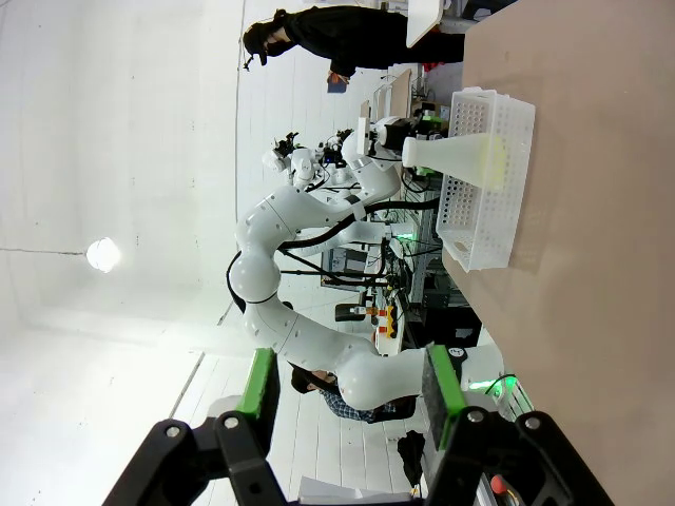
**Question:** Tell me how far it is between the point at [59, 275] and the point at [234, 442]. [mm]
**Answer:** about 5275 millimeters

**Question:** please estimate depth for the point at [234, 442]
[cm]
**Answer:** about 9.0 centimeters

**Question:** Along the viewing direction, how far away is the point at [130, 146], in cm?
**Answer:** about 387.5 centimeters

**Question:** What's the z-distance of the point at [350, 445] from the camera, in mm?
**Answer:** about 2696 millimeters

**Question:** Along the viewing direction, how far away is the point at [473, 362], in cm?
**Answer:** about 83.1 centimeters

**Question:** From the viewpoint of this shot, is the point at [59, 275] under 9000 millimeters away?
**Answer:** yep

